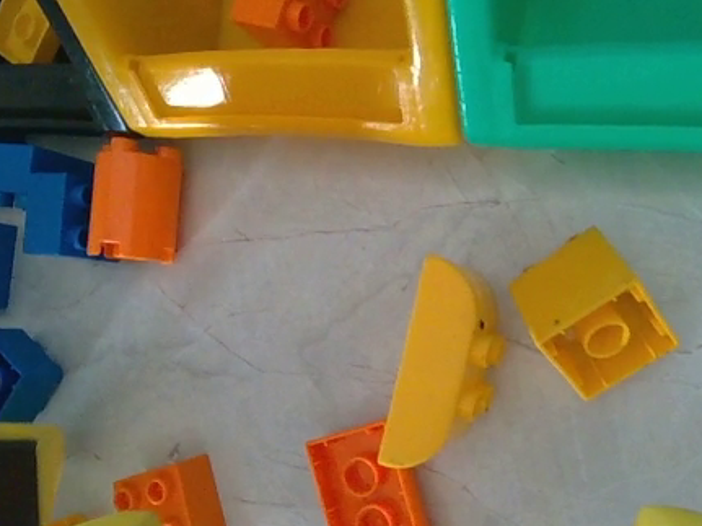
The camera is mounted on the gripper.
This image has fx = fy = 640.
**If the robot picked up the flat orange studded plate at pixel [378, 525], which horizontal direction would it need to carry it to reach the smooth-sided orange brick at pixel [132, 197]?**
left

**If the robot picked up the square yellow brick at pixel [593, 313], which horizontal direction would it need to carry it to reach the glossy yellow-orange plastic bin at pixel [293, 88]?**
left

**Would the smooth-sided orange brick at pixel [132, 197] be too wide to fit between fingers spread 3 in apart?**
no

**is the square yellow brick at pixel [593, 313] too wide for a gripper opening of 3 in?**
no

